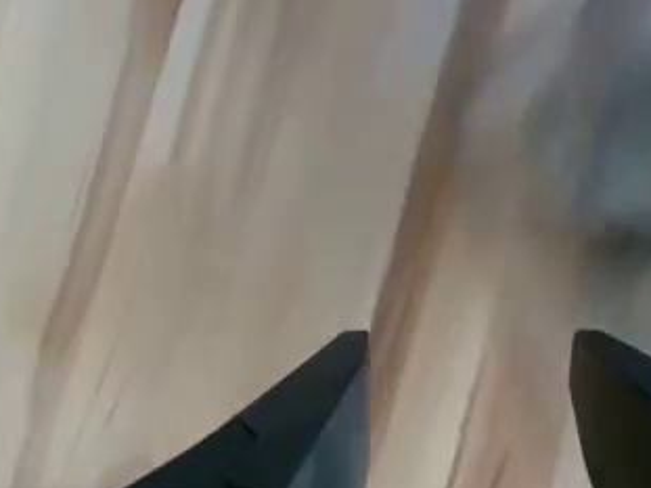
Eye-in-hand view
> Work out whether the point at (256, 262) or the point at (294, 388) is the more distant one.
The point at (256, 262).
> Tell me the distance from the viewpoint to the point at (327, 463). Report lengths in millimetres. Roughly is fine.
~74 mm.
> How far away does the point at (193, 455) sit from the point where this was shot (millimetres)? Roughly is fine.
~68 mm.
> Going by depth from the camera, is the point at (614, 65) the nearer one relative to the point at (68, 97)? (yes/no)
No.
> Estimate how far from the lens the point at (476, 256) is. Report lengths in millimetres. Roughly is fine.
~246 mm.
